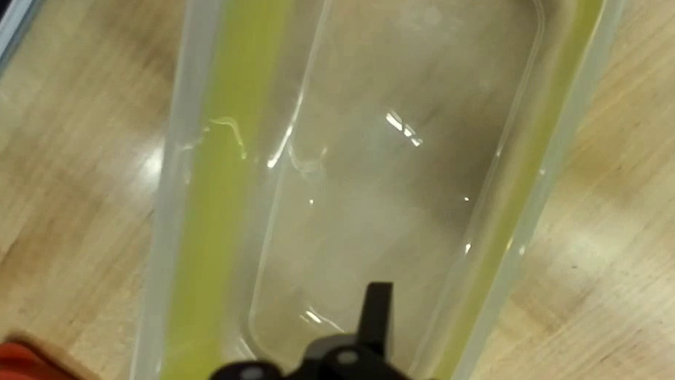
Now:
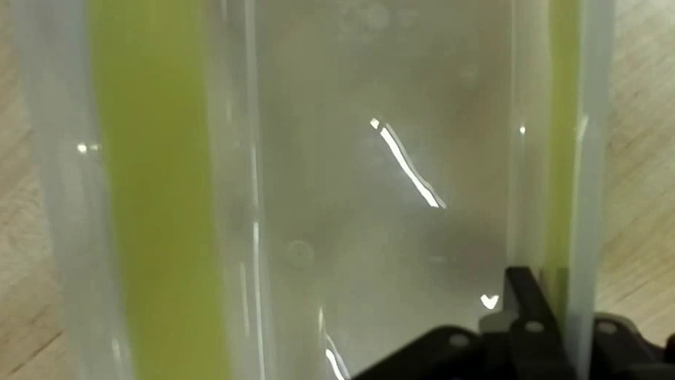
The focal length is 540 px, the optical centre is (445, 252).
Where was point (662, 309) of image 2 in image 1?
out of view
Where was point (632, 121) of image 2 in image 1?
[635, 148]
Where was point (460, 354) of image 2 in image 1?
on the gripper
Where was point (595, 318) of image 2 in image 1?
on the gripper
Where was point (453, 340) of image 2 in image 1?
on the gripper
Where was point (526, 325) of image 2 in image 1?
on the gripper
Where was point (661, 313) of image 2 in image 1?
out of view
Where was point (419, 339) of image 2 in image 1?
on the gripper
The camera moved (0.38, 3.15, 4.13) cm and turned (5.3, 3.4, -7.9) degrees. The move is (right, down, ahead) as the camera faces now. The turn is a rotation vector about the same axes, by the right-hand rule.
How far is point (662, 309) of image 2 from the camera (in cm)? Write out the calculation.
In image 1: out of view, so can't triangulate
Depth by eye ≈ 18.9 cm
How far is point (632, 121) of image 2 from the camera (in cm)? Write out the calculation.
In image 1: (635, 148)
Lens distortion: small
Corrected for the turn = (635, 148) rotated by (-5.3, -3.4, 7.9) degrees = (607, 224)
Disparity in y = 224 − 121 = 103 px
Pixels from centre = 224 − 252 = -28 px
Depth = (focal length × move down − pixels from centre × move ahead) ÷ disparity = (540 × 3.15 − (-28) × 4.13) ÷ 103 = (1701 − (-115.64)) ÷ 103 = 1816.64 ÷ 103 = 17.6 cm
